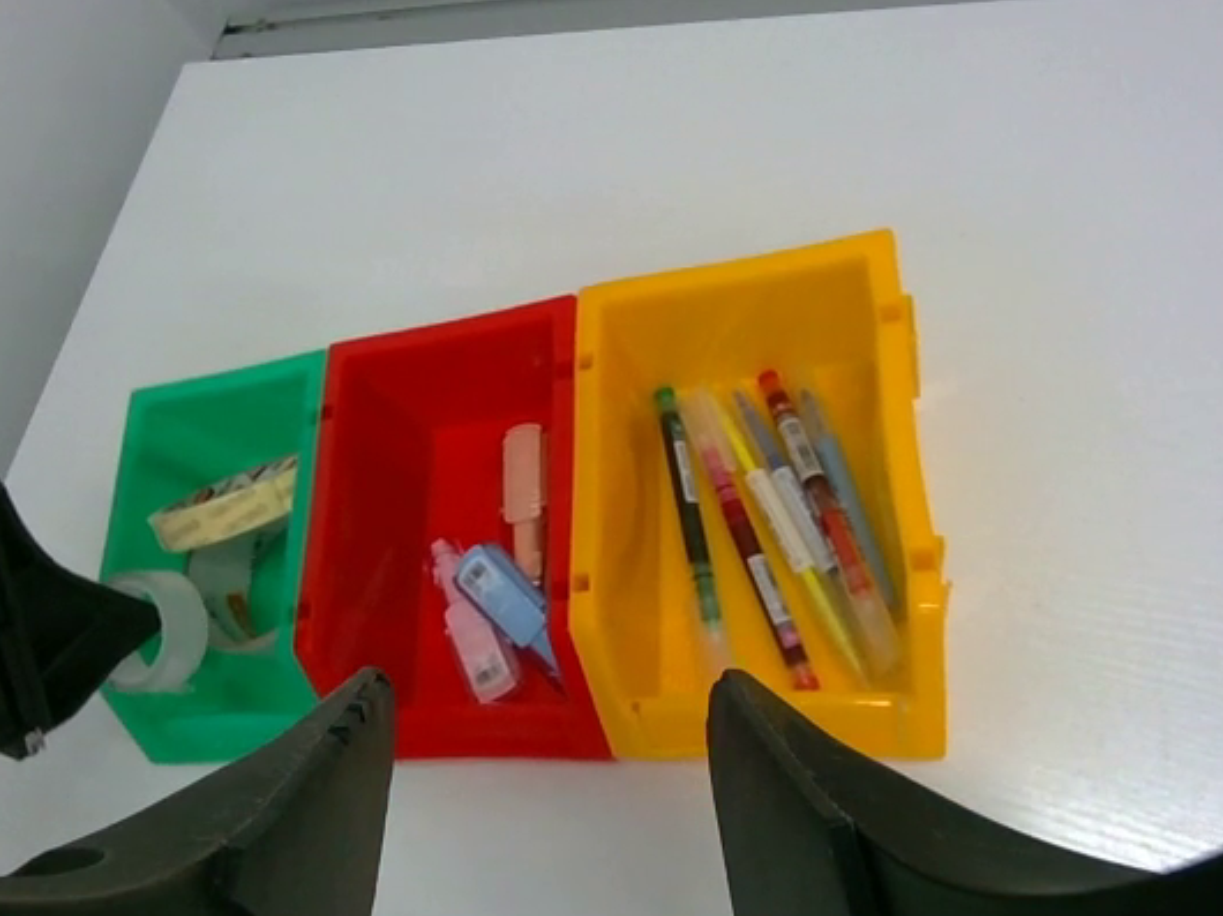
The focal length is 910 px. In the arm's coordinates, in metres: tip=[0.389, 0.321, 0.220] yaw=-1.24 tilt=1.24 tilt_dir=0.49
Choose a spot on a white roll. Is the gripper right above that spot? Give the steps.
White roll: at (169, 591)
Going straight down, the gripper lands at: (802, 806)
Gap right in the image ≈ -0.234 m
Gap up in the image ≈ 0.089 m
Image right, in the arm's axes = (cos(yaw), sin(yaw)) = (cos(-1.24), sin(-1.24)) = (0.325, -0.946)
Image up, in the arm's axes = (-sin(yaw), cos(yaw)) = (0.946, 0.325)
Move = gap right × image right + gap up × image up = -0.234 × (0.325, -0.946) + 0.089 × (0.946, 0.325) = (0.008, 0.250) m
New position = tip + move = (0.389, 0.321) + (0.008, 0.250) = (0.397, 0.571) m
Length of the move = √(0.008² + 0.250²) = 0.250 m
Lined up (within 0.02 m)? 0.250 ≥ 0.02, so no
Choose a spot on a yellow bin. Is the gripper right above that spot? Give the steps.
Yellow bin: at (820, 314)
Going straight down, the gripper lands at: (802, 806)
Gap right in the image ≈ 0.033 m
Gap up in the image ≈ 0.180 m
Image right, in the arm's axes = (cos(yaw), sin(yaw)) = (cos(-1.24), sin(-1.24)) = (0.325, -0.946)
Image up, in the arm's axes = (-sin(yaw), cos(yaw)) = (0.946, 0.325)
Move = gap right × image right + gap up × image up = 0.033 × (0.325, -0.946) + 0.180 × (0.946, 0.325) = (0.181, 0.027) m
New position = tip + move = (0.389, 0.321) + (0.181, 0.027) = (0.570, 0.348) m
Length of the move = √(0.181² + 0.027²) = 0.183 m
Lined up (within 0.02 m)? 0.183 ≥ 0.02, so no
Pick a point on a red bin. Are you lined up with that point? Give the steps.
Red bin: at (421, 404)
Going straight down, the gripper lands at: (802, 806)
Gap right in the image ≈ -0.153 m
Gap up in the image ≈ 0.188 m
Image right, in the arm's axes = (cos(yaw), sin(yaw)) = (cos(-1.24), sin(-1.24)) = (0.325, -0.946)
Image up, in the arm's axes = (-sin(yaw), cos(yaw)) = (0.946, 0.325)
Move = gap right × image right + gap up × image up = -0.153 × (0.325, -0.946) + 0.188 × (0.946, 0.325) = (0.128, 0.206) m
New position = tip + move = (0.389, 0.321) + (0.128, 0.206) = (0.517, 0.527) m
Length of the move = √(0.128² + 0.206²) = 0.243 m
Lined up (within 0.02 m)? 0.243 ≥ 0.02, so no
